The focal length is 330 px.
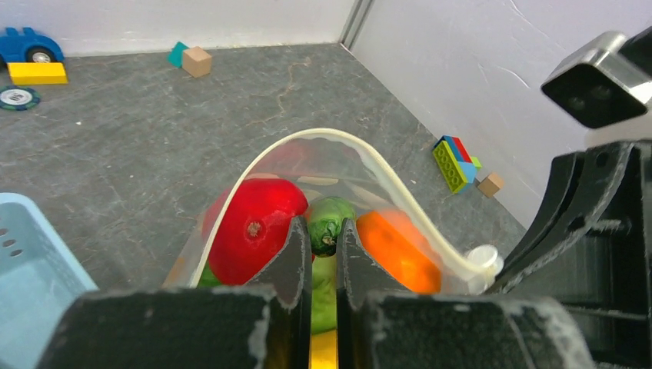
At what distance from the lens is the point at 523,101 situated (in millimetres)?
565

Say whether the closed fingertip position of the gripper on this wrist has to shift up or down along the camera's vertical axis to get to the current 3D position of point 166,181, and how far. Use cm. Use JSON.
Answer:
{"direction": "up", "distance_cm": 2.4}

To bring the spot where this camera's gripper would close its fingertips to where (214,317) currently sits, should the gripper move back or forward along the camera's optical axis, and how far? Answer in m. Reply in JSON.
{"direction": "back", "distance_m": 0.117}

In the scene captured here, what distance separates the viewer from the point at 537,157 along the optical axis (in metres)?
0.57

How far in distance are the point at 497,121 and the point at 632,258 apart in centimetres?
51.4

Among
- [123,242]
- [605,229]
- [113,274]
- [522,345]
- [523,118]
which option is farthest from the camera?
[523,118]

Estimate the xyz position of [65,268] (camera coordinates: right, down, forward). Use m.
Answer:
(-0.190, 0.060, 0.235)

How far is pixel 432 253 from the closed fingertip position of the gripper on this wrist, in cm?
6.5

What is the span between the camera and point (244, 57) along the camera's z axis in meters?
0.59

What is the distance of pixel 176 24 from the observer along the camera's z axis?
528 mm

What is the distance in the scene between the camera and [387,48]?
72.9 centimetres

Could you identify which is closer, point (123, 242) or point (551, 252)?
point (551, 252)

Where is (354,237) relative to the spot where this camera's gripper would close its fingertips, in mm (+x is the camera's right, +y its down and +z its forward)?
(10, 0, -31)

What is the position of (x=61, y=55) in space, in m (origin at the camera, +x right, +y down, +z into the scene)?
(-0.345, -0.166, 0.421)

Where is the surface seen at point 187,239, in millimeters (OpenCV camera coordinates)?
(-152, 57, 349)

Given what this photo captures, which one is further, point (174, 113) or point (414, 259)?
point (174, 113)

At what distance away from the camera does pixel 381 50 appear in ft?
2.43

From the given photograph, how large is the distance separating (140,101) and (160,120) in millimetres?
42

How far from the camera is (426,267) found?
177 millimetres

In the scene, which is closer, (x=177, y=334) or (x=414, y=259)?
(x=177, y=334)

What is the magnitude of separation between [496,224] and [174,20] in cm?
62.3

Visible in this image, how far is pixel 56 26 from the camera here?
43.5 centimetres

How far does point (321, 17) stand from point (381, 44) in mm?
145

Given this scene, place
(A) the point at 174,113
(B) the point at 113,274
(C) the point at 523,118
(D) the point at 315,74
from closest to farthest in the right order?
1. (B) the point at 113,274
2. (A) the point at 174,113
3. (C) the point at 523,118
4. (D) the point at 315,74

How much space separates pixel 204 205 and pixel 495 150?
1.713 feet

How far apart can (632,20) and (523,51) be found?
13.3 cm

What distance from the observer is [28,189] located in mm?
321
